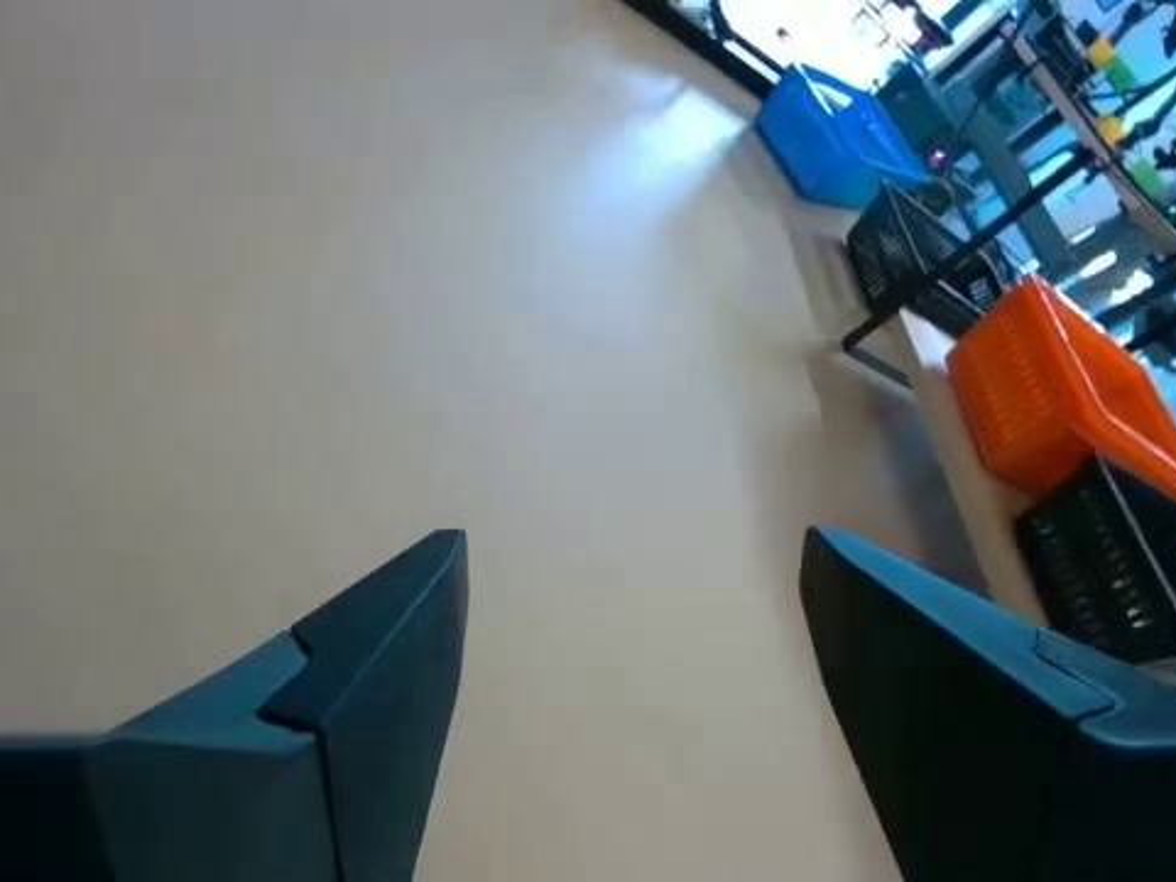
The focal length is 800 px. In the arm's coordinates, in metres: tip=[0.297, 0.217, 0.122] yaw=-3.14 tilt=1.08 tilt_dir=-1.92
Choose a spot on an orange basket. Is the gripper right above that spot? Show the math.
Orange basket: at (1057, 393)
Spot straight below the gripper: (322, 779)
Offset right in the picture ~ 0.338 m
Offset up in the picture ~ 0.229 m
Picture right, in the arm's axes = (cos(yaw), sin(yaw)) = (cos(-3.14), sin(-3.14)) = (-1.000, -0.002)
Picture up, in the arm's axes = (-sin(yaw), cos(yaw)) = (0.002, -1.000)
Move = offset right * picture right + offset up * picture up = 0.338 * (-1.000, -0.002) + 0.229 * (0.002, -1.000) = (-0.338, -0.230) m
New position = tip + move = (0.297, 0.217) + (-0.338, -0.230) = (-0.041, -0.013) m
Length of the move = sqrt((-0.338)**2 + (-0.230)**2) = 0.409 m
Lined up (within 0.02 m)? 0.409 >= 0.02, so no
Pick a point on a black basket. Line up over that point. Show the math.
Black basket: at (1142, 586)
Spot straight below the gripper: (322, 779)
Offset right in the picture ~ 0.347 m
Offset up in the picture ~ 0.116 m
Picture right, in the arm's axes = (cos(yaw), sin(yaw)) = (cos(-3.14), sin(-3.14)) = (-1.000, -0.002)
Picture up, in the arm's axes = (-sin(yaw), cos(yaw)) = (0.002, -1.000)
Move = offset right * picture right + offset up * picture up = 0.347 * (-1.000, -0.002) + 0.116 * (0.002, -1.000) = (-0.347, -0.117) m
New position = tip + move = (0.297, 0.217) + (-0.347, -0.117) = (-0.050, 0.100) m
Length of the move = sqrt((-0.347)**2 + (-0.117)**2) = 0.366 m
Already lined up (within 0.02 m)? 0.366 >= 0.02, so no
